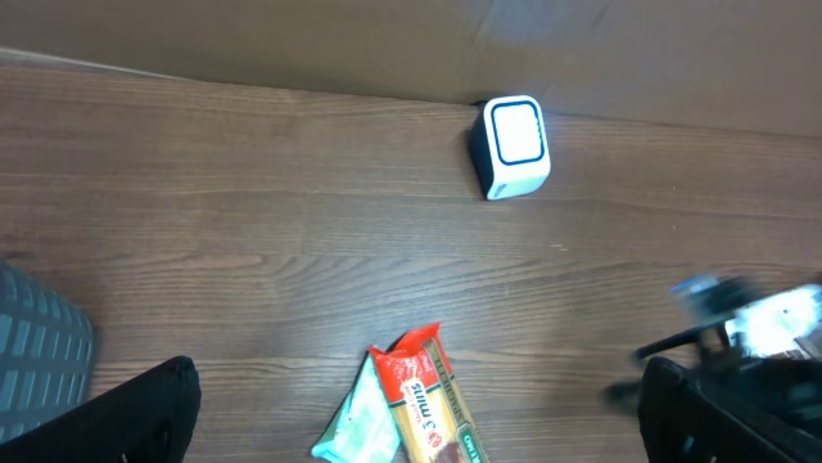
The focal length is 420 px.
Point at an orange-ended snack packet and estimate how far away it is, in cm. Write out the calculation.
Position in the image: (427, 403)
Opposite edges: (394, 417), (459, 392)
Span in the image = √((459 − 394)² + (417 − 392)²) = 70 px
Real span ≈ 8.1 cm
Depth = focal length × real span / span in the image = 420 × 8.1 / 70 = 48.6 cm
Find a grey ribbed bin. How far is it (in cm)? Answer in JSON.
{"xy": [46, 332], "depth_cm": 34.2}
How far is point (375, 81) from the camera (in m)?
0.62
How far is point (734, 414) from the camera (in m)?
0.07
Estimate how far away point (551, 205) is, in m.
0.63
